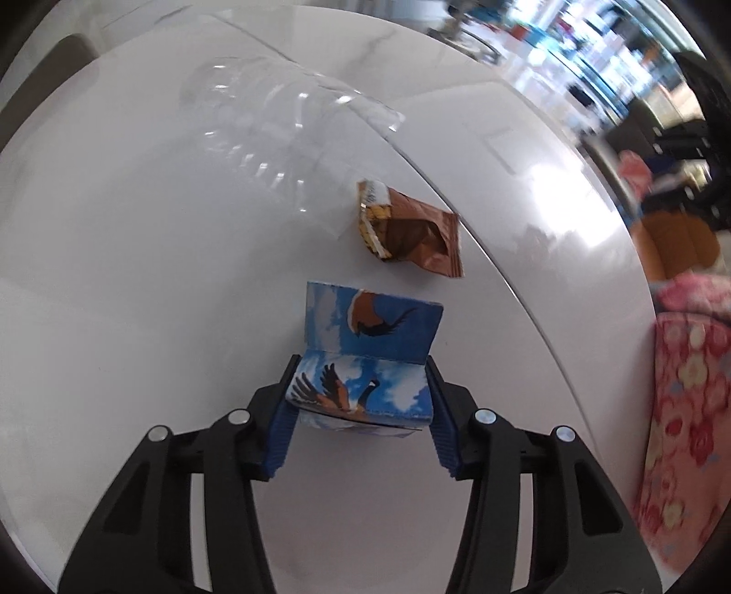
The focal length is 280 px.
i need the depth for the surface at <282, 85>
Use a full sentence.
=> From the viewpoint of this photo, the surface at <282, 85> is 16.4 centimeters away.
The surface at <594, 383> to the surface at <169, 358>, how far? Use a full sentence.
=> The vector from the surface at <594, 383> to the surface at <169, 358> has a length of 27.7 centimeters.
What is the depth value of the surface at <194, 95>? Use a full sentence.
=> The distance from the camera to the surface at <194, 95> is 15.1 centimeters.
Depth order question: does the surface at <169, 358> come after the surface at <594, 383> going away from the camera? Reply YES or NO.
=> NO
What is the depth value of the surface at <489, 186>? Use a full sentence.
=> The z-distance from the camera to the surface at <489, 186> is 17.0 centimeters.
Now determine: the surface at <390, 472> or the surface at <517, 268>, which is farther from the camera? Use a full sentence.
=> Of the surface at <390, 472> and the surface at <517, 268>, the more distant from the viewpoint is the surface at <517, 268>.
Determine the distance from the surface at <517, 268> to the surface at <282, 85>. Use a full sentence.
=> Taking depth into account, the surface at <517, 268> and the surface at <282, 85> are 21.5 centimeters apart.
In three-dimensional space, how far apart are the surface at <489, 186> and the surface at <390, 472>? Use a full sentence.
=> The actual distance between the surface at <489, 186> and the surface at <390, 472> is close to 18.6 centimeters.
